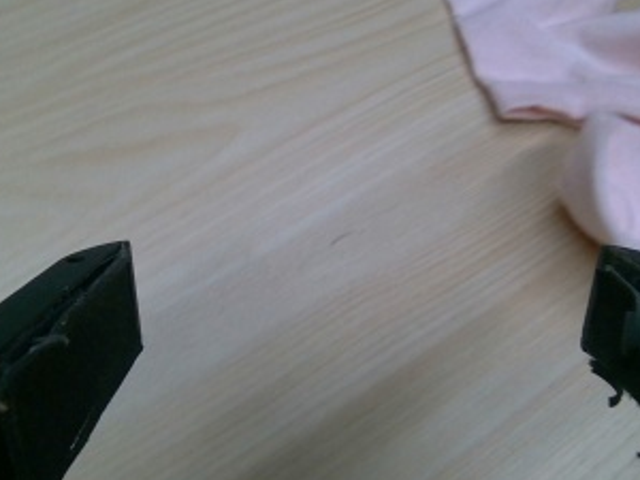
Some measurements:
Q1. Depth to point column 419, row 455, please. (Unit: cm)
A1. 12.9 centimeters

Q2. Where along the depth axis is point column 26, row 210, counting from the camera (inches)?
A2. 6.1 inches

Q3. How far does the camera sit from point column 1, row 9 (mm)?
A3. 196 millimeters

